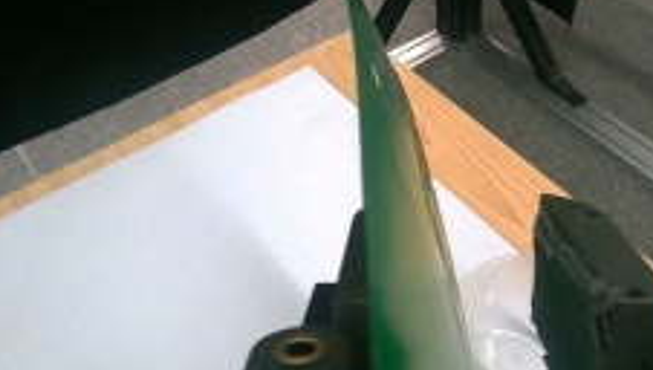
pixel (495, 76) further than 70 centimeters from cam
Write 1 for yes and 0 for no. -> 1
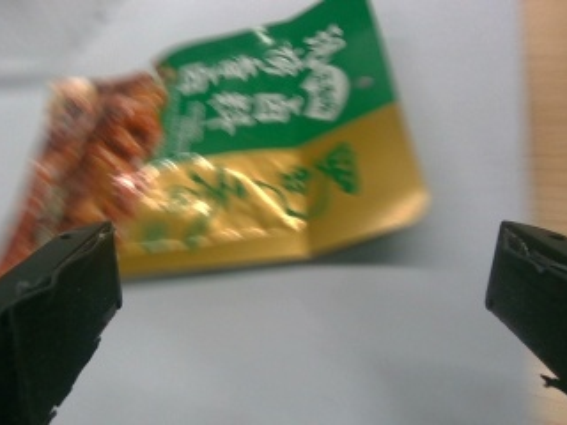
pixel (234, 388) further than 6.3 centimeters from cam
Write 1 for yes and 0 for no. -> 1
